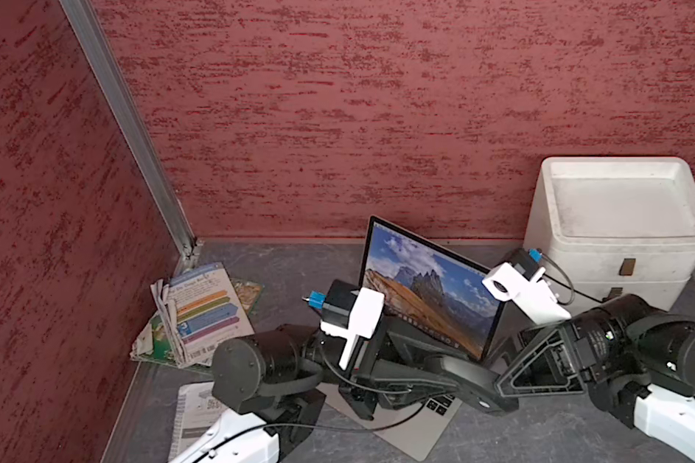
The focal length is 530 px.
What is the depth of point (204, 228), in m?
1.244
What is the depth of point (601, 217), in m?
0.942
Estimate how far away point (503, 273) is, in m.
0.524
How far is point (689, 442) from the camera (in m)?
0.523
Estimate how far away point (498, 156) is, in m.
1.089
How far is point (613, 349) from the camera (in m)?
0.537
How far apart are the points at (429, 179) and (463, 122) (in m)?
0.156
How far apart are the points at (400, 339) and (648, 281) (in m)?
0.625
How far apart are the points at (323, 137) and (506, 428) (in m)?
0.655
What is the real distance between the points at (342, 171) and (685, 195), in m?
0.669
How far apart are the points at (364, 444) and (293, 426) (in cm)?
39.1
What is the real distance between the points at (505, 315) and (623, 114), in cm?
45.8
